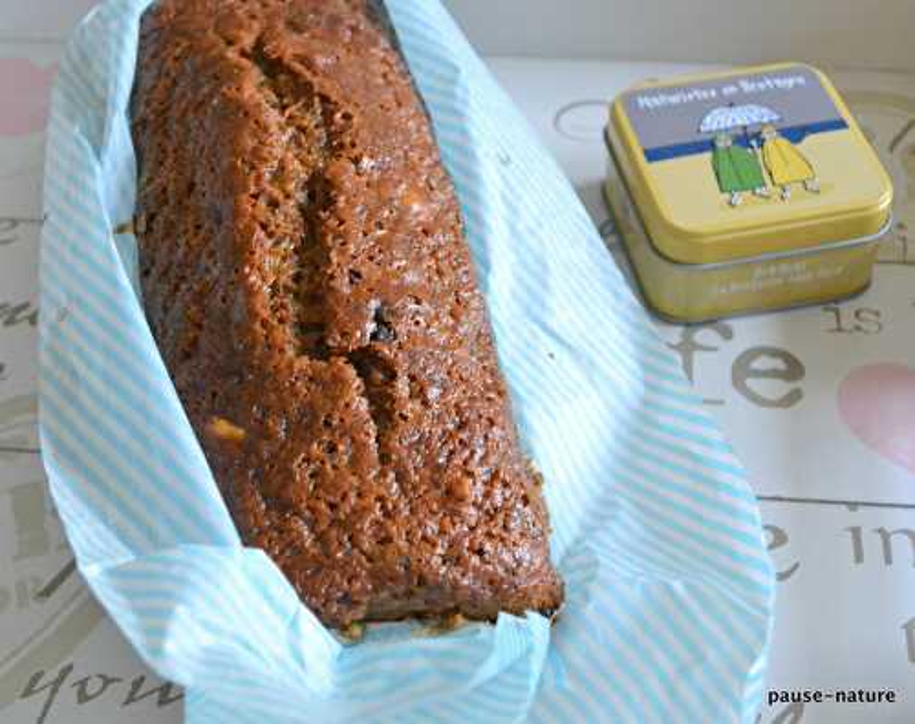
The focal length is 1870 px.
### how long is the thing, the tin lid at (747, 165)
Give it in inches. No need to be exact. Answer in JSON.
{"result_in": 3}

